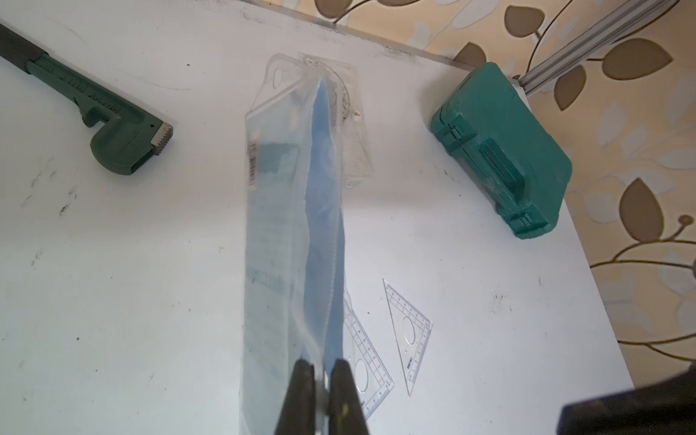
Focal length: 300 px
Estimate how far from the lens the table at pixel (77,309) is. Measure in inches. A rough figure will do.
=> About 9 in from the camera.
Do you have the case in sight? Return a boolean.
=> True
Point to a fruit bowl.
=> I don't see a fruit bowl.
What's the depth to the point at (560,119) (inches)? A rough figure will do.
=> Around 28 in.
